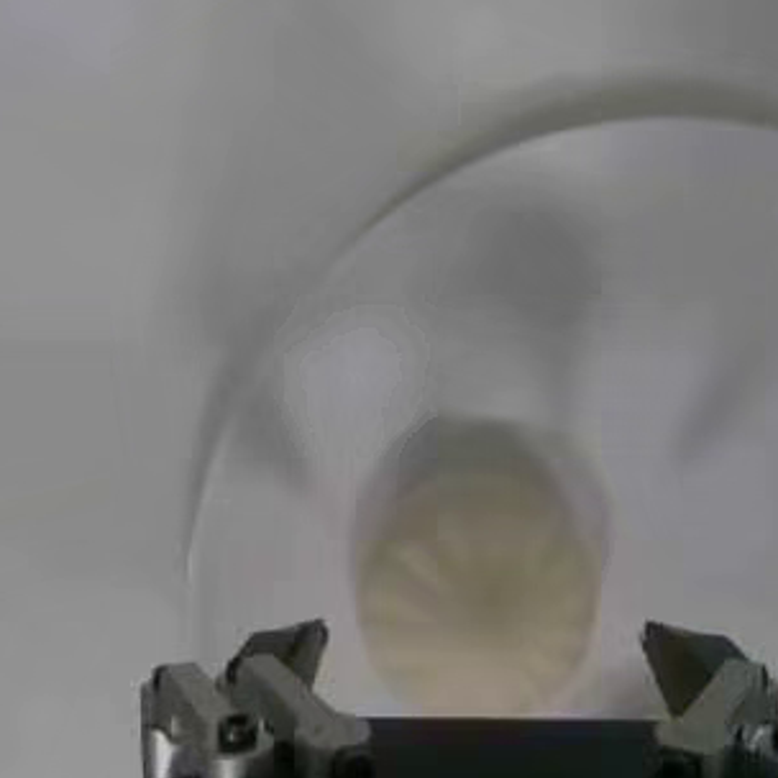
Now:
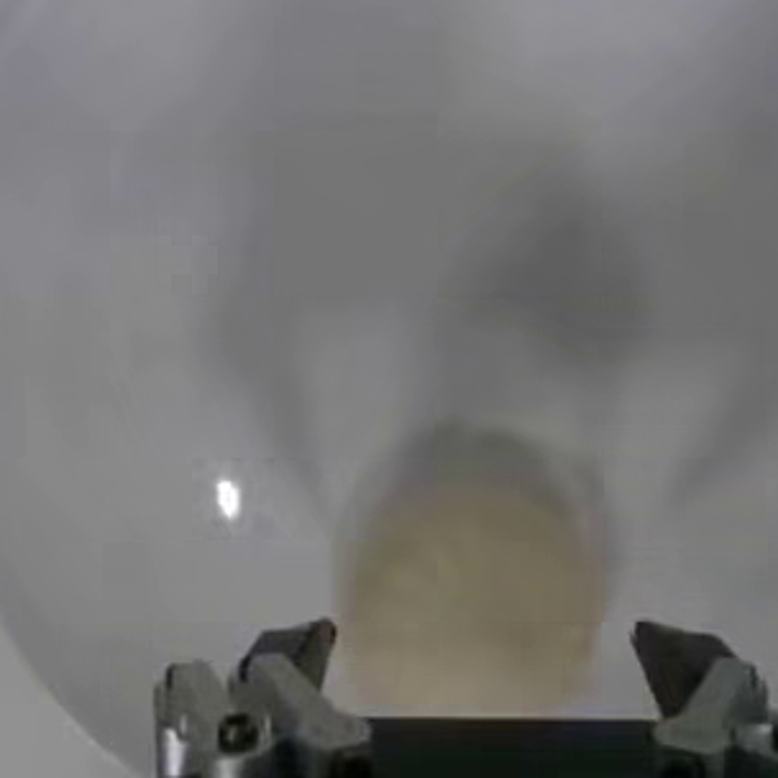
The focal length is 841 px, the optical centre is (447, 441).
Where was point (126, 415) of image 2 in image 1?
[356, 670]
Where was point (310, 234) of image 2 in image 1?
[507, 499]
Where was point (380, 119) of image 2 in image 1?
[562, 397]
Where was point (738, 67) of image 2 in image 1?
out of view
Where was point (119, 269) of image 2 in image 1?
[346, 546]
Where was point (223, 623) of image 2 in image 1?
out of view
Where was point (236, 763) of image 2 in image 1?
on the gripper
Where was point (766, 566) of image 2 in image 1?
out of view
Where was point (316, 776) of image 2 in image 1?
on the gripper
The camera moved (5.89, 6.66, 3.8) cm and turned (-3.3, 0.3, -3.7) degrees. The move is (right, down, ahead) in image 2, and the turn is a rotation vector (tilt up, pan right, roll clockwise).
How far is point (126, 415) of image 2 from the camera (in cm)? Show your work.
Same point in image 1: (356, 670)
Lens distortion: small
Corrected for the turn = (356, 670) rotated by (3.3, -0.3, 3.7) degrees = (340, 613)
Shift in x = 340 - 126 = 214 px
Pixels from centre = 340 - 447 = -107 px
Depth = (focal length × move right - pixels from centre × move ahead) / shift = (841 × 5.89 - (-107) × 3.8) / 214 = (4953.49 - (-406.6)) / 214 = 5360.09 / 214 = 25.0 cm
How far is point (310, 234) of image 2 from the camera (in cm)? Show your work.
Same point in image 1: (507, 499)
Lens distortion: small
Corrected for the turn = (507, 499) rotated by (3.3, -0.3, 3.7) degrees = (500, 454)
Shift in y = 454 - 234 = 220 px
Pixels from centre = 454 - 441 = 13 px
Depth = (focal length × move down - pixels from centre × move ahead) / shift = (841 × 6.66 - 13 × 3.8) / 220 = (5601.06 - 49.4) / 220 = 5551.66 / 220 = 25.2 cm
